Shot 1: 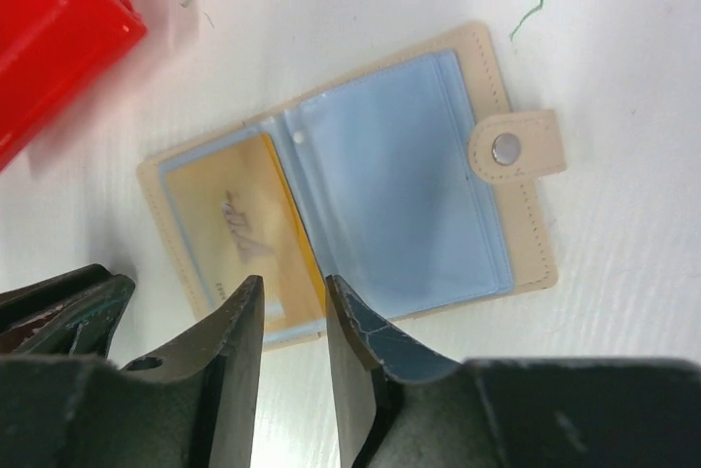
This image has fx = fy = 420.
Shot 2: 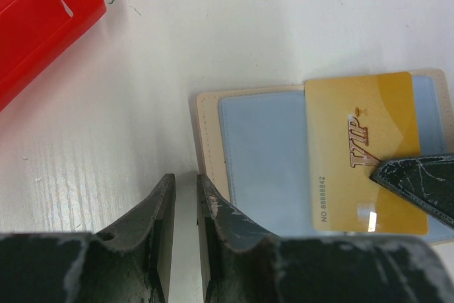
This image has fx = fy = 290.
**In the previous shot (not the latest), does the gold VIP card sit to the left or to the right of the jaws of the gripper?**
left

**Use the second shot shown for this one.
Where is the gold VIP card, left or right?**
right

